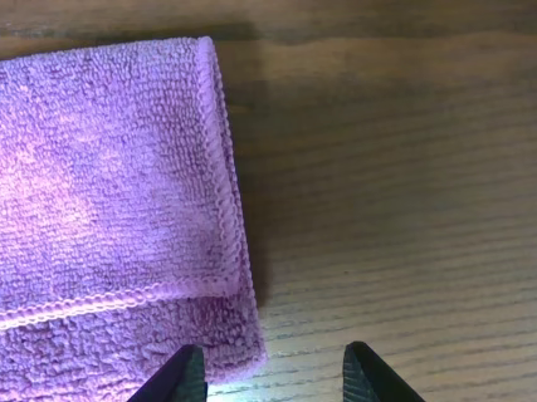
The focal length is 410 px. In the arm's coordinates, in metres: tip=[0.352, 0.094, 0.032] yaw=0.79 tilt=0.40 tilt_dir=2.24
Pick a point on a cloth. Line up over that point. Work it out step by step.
Cloth: pixel (59, 250)
Spot straight below the gripper: (265, 344)
Error right in the picture ≈ -0.056 m
Error up in the picture ≈ 0.027 m
Picture right, in the arm's axes = (cos(yaw), sin(yaw)) = (cos(0.79), sin(0.79)) = (0.704, 0.710)
Picture up, in the arm's axes = (-sin(yaw), cos(yaw)) = (-0.710, 0.704)
Move = error right · picture right + error up · picture up = -0.056 · (0.704, 0.710) + 0.027 · (-0.710, 0.704) = (-0.059, -0.021) m
Goal = tip + move = (0.352, 0.094) + (-0.059, -0.021) = (0.293, 0.073) m
Length of the move = √((-0.059)² + (-0.021)²) = 0.063 m
Lined up before moving (within 0.02 m)? 0.063 ≥ 0.02, so no
